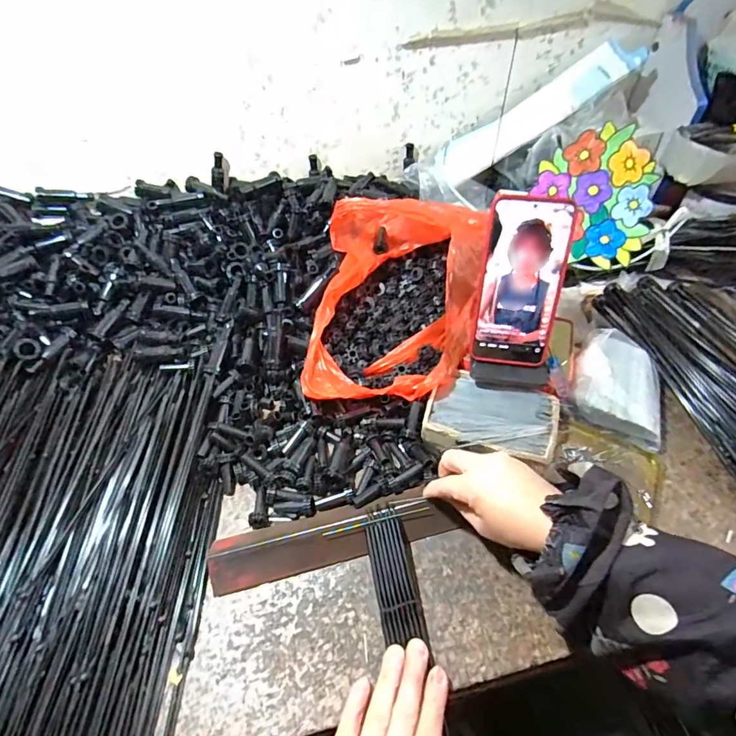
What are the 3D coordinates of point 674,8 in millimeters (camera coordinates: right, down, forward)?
(448, -526, 659)

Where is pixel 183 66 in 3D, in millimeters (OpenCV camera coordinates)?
(-241, -394, 590)

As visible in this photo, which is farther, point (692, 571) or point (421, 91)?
point (421, 91)

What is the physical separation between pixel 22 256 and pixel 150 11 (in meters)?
0.342

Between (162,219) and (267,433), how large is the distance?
368mm

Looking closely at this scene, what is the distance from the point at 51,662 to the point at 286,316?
37.6 cm

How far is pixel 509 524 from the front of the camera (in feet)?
1.112

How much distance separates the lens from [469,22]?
1.980ft

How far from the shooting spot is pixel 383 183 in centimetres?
70.8

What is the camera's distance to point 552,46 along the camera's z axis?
658 mm

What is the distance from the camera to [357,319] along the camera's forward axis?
0.530 meters

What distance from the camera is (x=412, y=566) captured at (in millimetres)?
400

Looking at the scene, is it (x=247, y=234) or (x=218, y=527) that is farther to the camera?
(x=247, y=234)

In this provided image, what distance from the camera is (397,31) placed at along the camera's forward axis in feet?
1.948

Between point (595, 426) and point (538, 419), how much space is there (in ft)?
0.217

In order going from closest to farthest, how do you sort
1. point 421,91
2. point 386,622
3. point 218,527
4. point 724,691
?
point 724,691 → point 386,622 → point 218,527 → point 421,91

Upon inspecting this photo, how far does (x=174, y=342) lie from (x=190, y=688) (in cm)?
34.3

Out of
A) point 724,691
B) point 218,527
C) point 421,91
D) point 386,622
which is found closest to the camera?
point 724,691

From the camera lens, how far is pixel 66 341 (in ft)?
1.807

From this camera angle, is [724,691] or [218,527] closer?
[724,691]

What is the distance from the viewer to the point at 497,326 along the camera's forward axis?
1.511ft

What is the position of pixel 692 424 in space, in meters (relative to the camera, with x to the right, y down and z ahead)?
(0.348, 0.061, 0.483)

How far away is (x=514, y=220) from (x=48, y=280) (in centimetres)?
57.0
